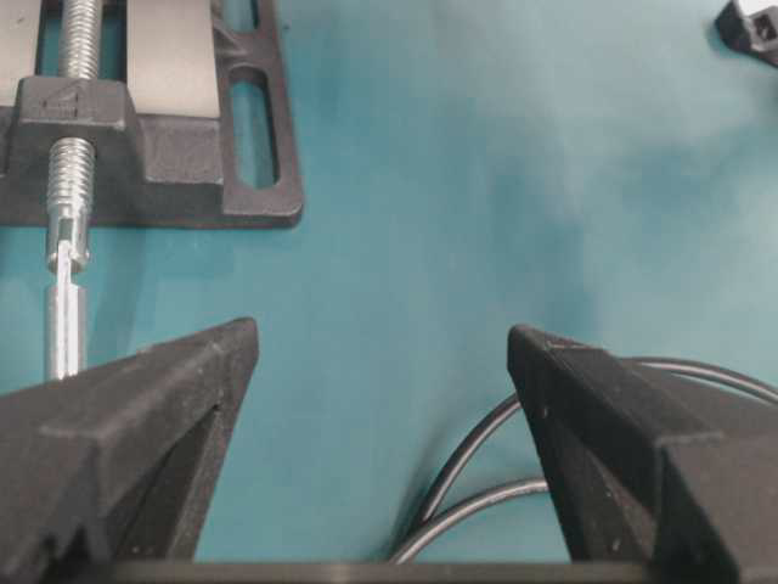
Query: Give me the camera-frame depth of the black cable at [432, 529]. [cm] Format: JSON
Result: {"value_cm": 24}
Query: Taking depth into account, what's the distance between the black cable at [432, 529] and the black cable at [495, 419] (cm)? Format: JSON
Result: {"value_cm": 4}
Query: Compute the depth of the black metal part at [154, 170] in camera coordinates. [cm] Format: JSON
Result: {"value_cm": 28}
